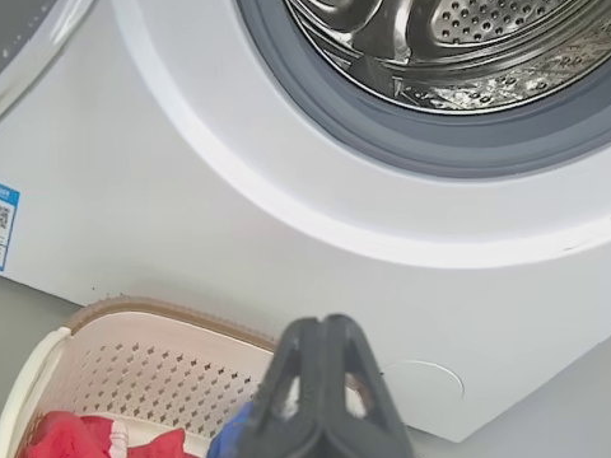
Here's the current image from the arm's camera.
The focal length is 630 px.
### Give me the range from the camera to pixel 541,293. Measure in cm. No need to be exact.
54

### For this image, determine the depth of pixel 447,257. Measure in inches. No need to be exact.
21

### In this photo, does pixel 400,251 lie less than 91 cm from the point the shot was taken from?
yes

